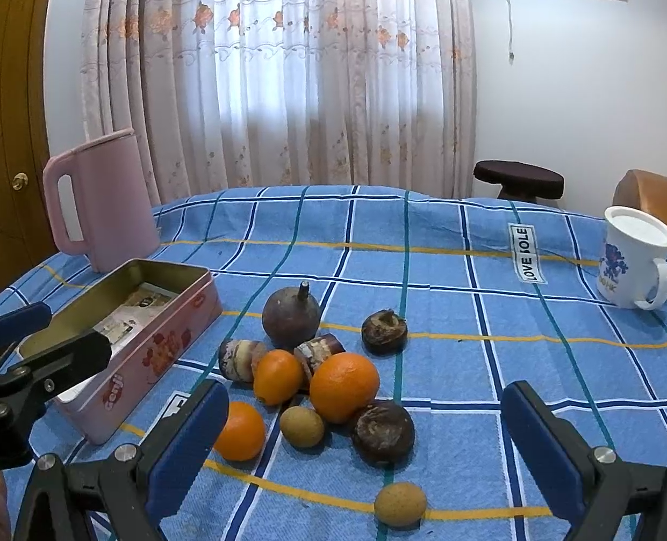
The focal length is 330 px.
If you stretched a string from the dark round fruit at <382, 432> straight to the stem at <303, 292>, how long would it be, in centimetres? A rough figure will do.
13 centimetres

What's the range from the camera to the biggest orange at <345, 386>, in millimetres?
187 millimetres

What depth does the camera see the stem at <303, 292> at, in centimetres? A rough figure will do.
26 centimetres

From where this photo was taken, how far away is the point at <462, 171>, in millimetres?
2246 millimetres

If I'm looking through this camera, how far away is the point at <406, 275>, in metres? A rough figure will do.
0.36 metres

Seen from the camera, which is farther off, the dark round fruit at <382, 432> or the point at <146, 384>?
The point at <146, 384>

